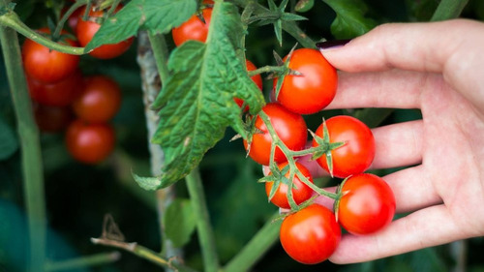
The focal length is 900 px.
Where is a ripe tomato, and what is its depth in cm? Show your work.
Location: (308, 83)
Edge pixels: (299, 113), (317, 50)
Apparent size = sqrt((317 - 299)^2 + (113 - 50)^2) = 66 px
Real size: about 2.8 cm
Depth = focal length * real size / apparent size = 900 * 2.8 / 66 = 38.2 cm
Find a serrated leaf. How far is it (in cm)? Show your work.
Location: (179, 222)
Edge pixels: (178, 247), (180, 198)
Apparent size = sqrt((180 - 178)^2 + (247 - 198)^2) = 49 px
Real size: about 2.5 cm
Depth = focal length * real size / apparent size = 900 * 2.5 / 49 = 45.9 cm
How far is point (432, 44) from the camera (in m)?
0.378
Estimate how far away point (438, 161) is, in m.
0.423
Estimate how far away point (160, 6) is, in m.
0.344
